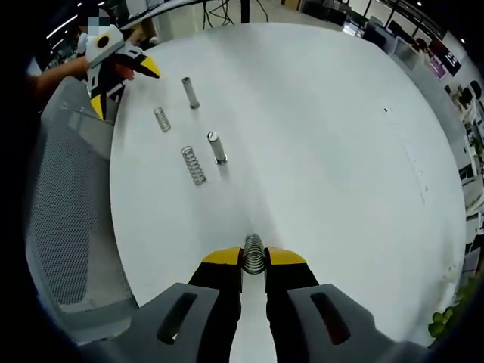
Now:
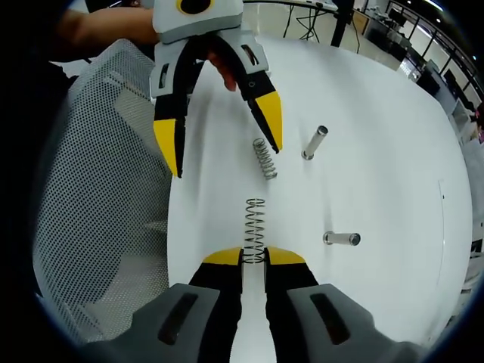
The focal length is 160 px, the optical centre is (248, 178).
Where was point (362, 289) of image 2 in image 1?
[285, 205]
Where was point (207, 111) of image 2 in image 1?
[128, 108]
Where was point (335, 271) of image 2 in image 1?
[235, 187]
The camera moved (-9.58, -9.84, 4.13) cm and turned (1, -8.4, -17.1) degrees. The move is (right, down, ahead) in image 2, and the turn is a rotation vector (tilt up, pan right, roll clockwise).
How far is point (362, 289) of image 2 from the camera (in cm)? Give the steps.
In image 1: (285, 205)
Lens distortion: too large to triangulate
Estimated depth ~ 13.2 cm
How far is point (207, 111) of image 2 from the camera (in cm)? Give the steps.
In image 1: (128, 108)
Lens distortion: too large to triangulate
Estimated depth ~ 23.1 cm
